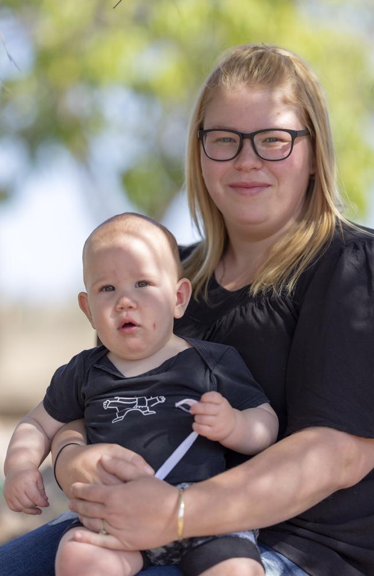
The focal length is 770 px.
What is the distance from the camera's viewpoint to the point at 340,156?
27.8 ft

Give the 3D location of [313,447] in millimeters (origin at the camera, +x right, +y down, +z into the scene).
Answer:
(350, 443, 2123)

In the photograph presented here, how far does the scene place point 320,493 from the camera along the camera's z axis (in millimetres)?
2158

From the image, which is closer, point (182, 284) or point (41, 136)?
point (182, 284)

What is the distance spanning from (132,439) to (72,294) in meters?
9.24

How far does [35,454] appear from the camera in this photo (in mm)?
2449

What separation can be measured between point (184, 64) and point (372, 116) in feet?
7.49

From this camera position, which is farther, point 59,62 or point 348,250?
point 59,62

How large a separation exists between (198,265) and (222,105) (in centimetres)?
67

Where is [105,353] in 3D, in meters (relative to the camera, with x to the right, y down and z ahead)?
(-0.27, 0.21, 2.50)

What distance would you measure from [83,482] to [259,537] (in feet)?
1.83

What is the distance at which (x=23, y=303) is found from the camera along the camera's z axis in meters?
11.1

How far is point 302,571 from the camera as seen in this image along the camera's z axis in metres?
2.21

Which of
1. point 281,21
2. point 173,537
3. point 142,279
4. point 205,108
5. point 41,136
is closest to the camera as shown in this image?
point 173,537

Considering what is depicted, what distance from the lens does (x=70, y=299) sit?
11.5m

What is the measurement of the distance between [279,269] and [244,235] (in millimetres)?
346

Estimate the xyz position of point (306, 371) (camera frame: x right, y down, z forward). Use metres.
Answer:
(0.35, 0.25, 2.28)

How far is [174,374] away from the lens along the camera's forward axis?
229 cm

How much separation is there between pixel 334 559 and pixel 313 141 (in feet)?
4.63

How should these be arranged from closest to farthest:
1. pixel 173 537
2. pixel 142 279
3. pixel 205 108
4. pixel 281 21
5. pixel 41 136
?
1. pixel 173 537
2. pixel 142 279
3. pixel 205 108
4. pixel 281 21
5. pixel 41 136

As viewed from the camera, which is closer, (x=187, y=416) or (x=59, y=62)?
(x=187, y=416)

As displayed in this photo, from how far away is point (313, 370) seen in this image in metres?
2.25

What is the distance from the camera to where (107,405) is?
7.59 ft
